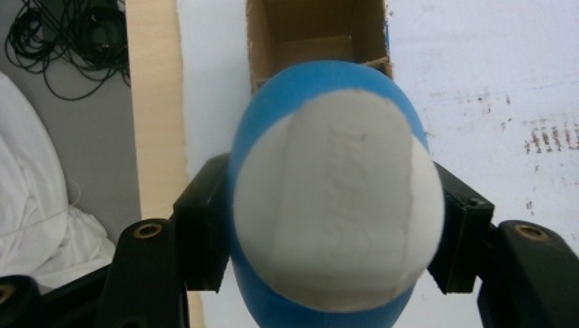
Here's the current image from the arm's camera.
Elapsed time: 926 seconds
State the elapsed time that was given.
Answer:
926 seconds
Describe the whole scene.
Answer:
Two black gripper fingers hold a blue object with a white top in the middle of the view. Behind it is an open cardboard box on a white, marked surface with a light wooden strip along its left side. Further left, dark cables and white material lie on a grey floor.
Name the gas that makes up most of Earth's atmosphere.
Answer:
Nitrogen makes up most of Earth's atmosphere.
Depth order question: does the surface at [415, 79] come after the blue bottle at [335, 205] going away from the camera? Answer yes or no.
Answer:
yes
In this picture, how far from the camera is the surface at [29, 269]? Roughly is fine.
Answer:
43 in
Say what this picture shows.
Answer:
A black gripper holds a blue object with a white, rounded top above a white surface, with an open cardboard box just beyond it.
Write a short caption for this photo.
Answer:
A gripper holding a blue object with a white top near a cardboard box.
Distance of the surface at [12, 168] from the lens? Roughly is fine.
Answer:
43 in
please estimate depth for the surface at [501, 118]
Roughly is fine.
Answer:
14 in
